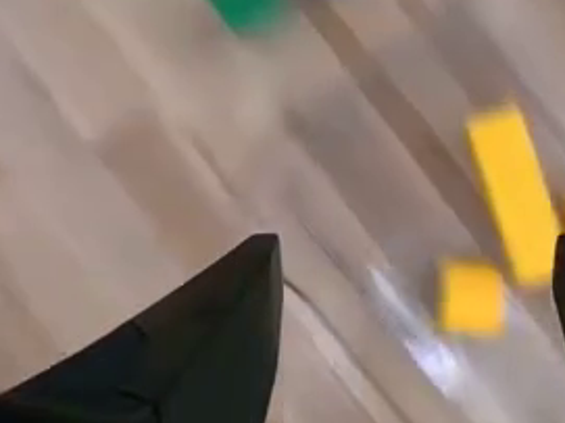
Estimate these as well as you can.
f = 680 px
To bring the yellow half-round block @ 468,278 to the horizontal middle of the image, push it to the left.
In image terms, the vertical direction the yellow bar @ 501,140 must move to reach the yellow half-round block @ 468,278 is down.
